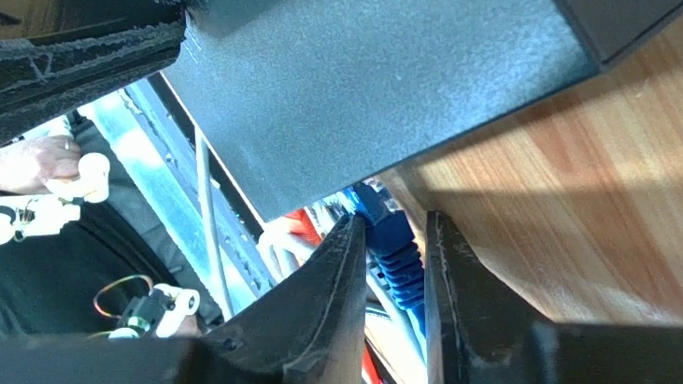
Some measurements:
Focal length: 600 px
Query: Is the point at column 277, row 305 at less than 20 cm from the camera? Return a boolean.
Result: True
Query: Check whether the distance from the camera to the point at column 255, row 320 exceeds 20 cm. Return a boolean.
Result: False
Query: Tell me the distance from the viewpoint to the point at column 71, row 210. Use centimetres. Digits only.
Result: 91.7
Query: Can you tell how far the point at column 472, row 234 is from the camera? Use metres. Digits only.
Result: 0.140
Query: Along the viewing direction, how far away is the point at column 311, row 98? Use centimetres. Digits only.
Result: 10.4
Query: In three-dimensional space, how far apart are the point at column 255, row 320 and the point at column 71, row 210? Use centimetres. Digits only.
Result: 91.5
